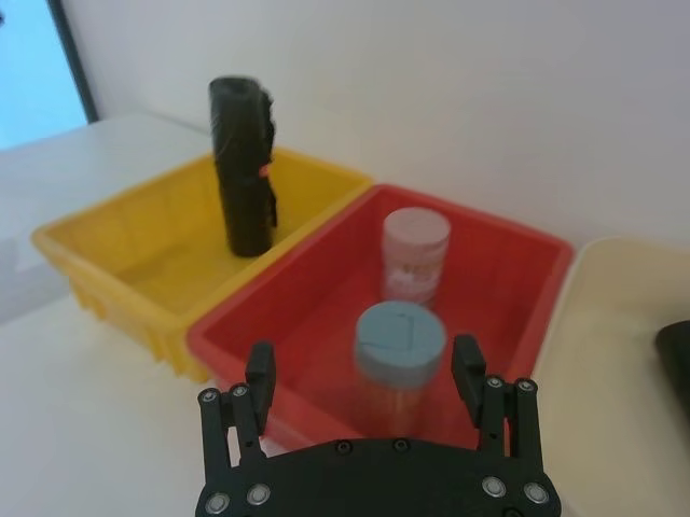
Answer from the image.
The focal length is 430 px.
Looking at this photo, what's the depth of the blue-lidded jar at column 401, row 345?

approximately 9.0 inches

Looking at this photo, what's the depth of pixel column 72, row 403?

approximately 11.5 inches

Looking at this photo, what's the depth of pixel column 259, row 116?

approximately 13.4 inches

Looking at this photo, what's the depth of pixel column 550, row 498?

approximately 3.8 inches

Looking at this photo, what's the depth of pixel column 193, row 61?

approximately 24.1 inches

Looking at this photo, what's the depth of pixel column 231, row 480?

approximately 4.1 inches

